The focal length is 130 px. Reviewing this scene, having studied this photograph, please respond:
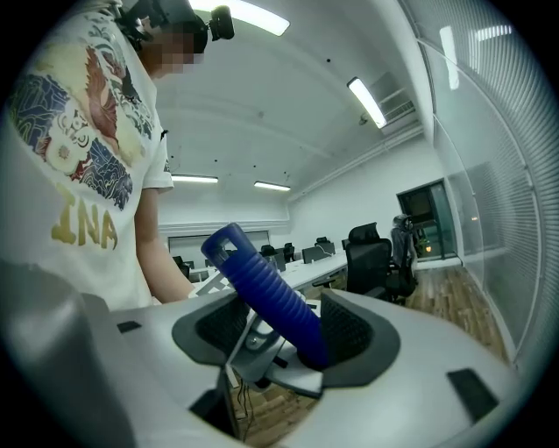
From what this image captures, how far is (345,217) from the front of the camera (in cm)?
361.4

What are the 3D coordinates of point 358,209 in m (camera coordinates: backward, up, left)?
(-3.298, 0.390, -2.187)

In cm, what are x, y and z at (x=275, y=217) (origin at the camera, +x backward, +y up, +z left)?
(-528.0, 24.7, 15.8)

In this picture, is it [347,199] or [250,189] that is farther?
[250,189]

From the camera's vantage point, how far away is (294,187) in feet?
16.59

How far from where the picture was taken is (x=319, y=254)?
87.79 inches

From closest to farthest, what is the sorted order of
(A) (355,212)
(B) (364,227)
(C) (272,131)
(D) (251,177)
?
(B) (364,227) → (C) (272,131) → (A) (355,212) → (D) (251,177)

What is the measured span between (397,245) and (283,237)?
407.1 centimetres

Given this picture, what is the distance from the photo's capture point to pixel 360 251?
118.9 cm

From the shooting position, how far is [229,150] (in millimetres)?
2915

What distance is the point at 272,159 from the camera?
347.5 centimetres

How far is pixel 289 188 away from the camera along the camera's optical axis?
13.966 ft

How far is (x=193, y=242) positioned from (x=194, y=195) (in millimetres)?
1502

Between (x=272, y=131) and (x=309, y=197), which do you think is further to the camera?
(x=309, y=197)

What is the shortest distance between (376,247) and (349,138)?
326.7cm

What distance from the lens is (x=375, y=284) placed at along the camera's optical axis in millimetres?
980

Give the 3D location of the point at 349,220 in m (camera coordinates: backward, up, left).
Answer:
(-3.532, 0.102, -2.008)

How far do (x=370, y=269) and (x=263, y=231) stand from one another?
4.23m

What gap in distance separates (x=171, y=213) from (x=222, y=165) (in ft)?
7.21

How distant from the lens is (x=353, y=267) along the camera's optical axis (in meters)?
1.24

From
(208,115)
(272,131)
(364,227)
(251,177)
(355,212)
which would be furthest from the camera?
(251,177)

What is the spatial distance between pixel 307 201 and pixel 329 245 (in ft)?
8.81

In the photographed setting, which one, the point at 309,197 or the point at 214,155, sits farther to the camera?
the point at 309,197
